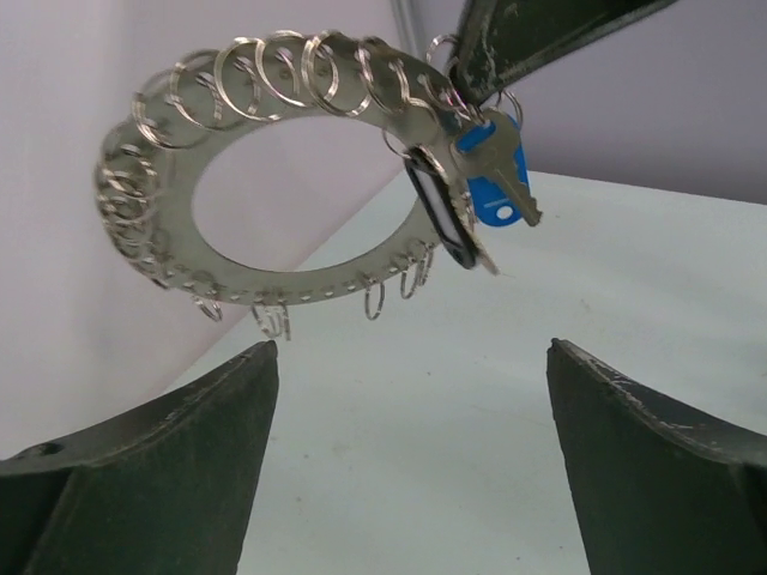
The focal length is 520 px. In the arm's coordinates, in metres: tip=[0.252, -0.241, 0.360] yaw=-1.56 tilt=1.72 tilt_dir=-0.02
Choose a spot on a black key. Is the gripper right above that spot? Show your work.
Black key: pixel (440, 216)
Going straight down, the gripper lands: below the image
Error right in the image ≈ 0.012 m
Error up in the image ≈ 0.057 m
Image right, in the arm's axes = (cos(yaw), sin(yaw)) = (cos(-1.56), sin(-1.56)) = (0.011, -1.000)
Image up, in the arm's axes = (-sin(yaw), cos(yaw)) = (1.000, 0.011)
Move = error right * image right + error up * image up = 0.012 * (0.011, -1.000) + 0.057 * (1.000, 0.011) = (0.057, -0.011) m
Goal = tip + move = (0.252, -0.241) + (0.057, -0.011) = (0.309, -0.252) m
Distance to move = sqrt(0.057^2 + (-0.011)^2) = 0.058 m
Lined up (within 0.02 m)? 0.058 >= 0.02, so no
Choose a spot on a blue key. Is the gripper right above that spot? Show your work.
Blue key: pixel (496, 180)
Going straight down, the gripper lands: below the image
Error right in the image ≈ 0.034 m
Error up in the image ≈ 0.064 m
Image right, in the arm's axes = (cos(yaw), sin(yaw)) = (cos(-1.56), sin(-1.56)) = (0.011, -1.000)
Image up, in the arm's axes = (-sin(yaw), cos(yaw)) = (1.000, 0.011)
Move = error right * image right + error up * image up = 0.034 * (0.011, -1.000) + 0.064 * (1.000, 0.011) = (0.064, -0.033) m
Goal = tip + move = (0.252, -0.241) + (0.064, -0.033) = (0.316, -0.274) m
Distance to move = sqrt(0.064^2 + (-0.033)^2) = 0.072 m
Lined up (within 0.02 m)? 0.072 >= 0.02, so no
